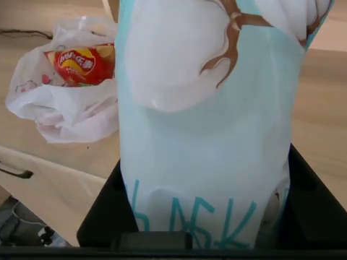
Input: Is the bag seen at 68,102 set back farther from the camera than the surface at 19,125? Answer yes or no.
Output: No
Input: How far is the surface at 19,125 from the bag seen at 68,102?
Output: 259 mm
Input: Estimate depth: the surface at 340,246.
Output: 62 mm
Input: i need the depth for the surface at 51,193
Output: 600 mm
Input: Is the separation between the surface at 108,48 and the camera under 300 mm? Answer yes or no.
Output: No
Input: Give me the depth of the surface at 305,116.
Output: 441 mm
